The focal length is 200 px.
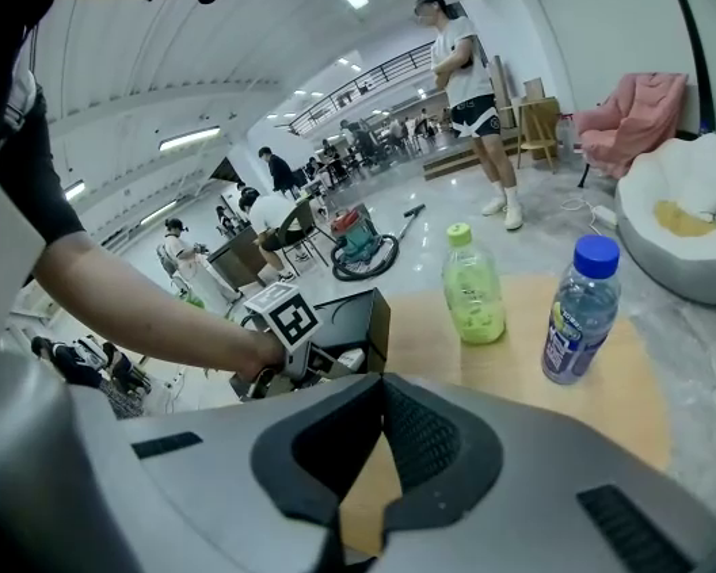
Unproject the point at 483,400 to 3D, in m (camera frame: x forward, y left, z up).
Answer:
(0.071, -0.051, -0.049)

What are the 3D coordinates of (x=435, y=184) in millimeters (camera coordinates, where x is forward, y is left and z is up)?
(2479, -1056, 1400)

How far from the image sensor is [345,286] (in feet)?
5.408

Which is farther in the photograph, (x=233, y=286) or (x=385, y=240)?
(x=233, y=286)

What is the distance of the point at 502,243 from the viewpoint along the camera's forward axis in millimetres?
1072

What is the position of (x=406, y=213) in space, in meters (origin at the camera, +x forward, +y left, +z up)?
(2.097, -0.518, 0.799)

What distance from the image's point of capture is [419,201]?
2283mm

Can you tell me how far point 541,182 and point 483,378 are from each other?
2088mm

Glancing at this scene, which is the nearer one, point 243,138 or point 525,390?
point 525,390

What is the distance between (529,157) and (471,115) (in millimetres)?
1717

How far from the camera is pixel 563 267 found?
0.717 m

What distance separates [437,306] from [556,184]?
189.2cm

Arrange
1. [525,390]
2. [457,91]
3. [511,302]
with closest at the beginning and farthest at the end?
1. [525,390]
2. [511,302]
3. [457,91]

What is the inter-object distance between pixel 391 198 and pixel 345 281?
1873 mm

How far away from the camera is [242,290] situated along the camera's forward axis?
311.8cm

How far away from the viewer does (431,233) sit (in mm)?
1576

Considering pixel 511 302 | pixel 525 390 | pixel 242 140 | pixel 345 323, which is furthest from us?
pixel 242 140

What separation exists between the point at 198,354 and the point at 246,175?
5.500 meters

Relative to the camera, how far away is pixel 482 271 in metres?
0.228

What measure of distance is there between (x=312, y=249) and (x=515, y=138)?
344.6 cm

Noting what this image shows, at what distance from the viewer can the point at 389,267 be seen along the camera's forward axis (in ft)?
4.992

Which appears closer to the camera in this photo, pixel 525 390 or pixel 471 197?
pixel 525 390

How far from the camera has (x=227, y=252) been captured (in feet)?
7.940
